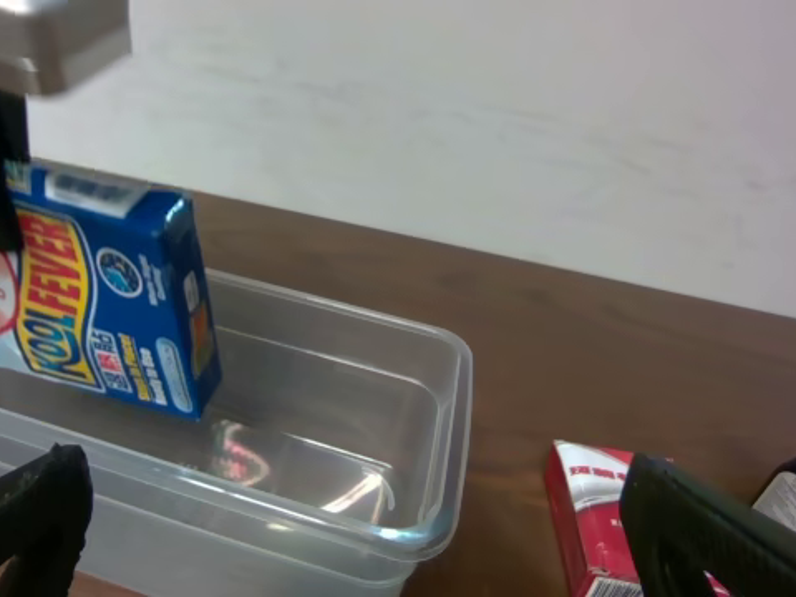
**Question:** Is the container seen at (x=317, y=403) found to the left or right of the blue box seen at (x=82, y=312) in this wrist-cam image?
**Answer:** Right

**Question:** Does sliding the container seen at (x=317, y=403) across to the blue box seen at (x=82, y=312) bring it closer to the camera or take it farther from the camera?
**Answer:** Closer

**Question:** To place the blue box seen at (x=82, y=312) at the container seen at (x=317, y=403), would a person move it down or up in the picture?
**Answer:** Down

